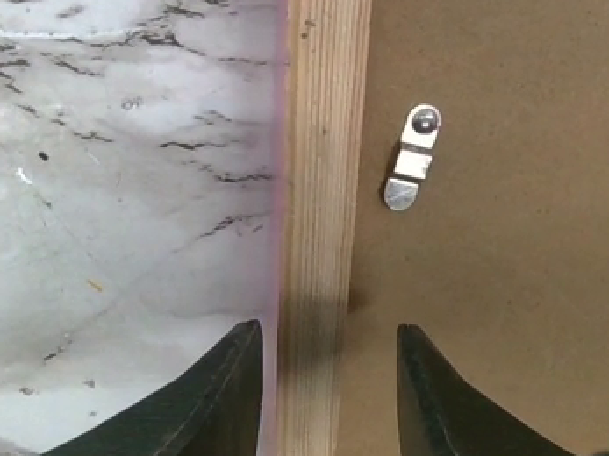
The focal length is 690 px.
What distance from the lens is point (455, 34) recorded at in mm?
140

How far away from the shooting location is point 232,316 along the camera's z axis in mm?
172

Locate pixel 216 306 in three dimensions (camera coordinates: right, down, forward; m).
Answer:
(-0.021, 0.019, 0.170)

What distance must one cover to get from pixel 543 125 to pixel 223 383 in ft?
0.30

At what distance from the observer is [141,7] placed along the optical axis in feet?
0.46

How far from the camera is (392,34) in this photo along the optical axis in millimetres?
138

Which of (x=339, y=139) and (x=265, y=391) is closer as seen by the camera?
(x=339, y=139)

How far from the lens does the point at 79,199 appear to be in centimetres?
15.4

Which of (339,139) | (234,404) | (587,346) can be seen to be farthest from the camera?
(587,346)

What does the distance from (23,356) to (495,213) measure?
11.7 cm

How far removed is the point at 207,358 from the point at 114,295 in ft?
0.17

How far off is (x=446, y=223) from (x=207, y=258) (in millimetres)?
57

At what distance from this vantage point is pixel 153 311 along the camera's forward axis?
0.17 meters

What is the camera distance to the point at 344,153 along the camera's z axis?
136 mm

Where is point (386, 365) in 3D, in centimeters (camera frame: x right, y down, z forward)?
(2.1, 3.5, 17.3)

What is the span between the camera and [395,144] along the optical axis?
148 millimetres

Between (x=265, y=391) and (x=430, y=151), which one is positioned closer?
(x=430, y=151)

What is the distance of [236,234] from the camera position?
0.535 ft

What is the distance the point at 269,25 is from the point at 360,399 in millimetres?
94

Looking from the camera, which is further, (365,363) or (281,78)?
(365,363)

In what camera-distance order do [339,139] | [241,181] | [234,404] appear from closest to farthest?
[234,404]
[339,139]
[241,181]

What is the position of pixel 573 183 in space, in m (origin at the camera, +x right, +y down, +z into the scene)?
(0.063, -0.011, 0.158)
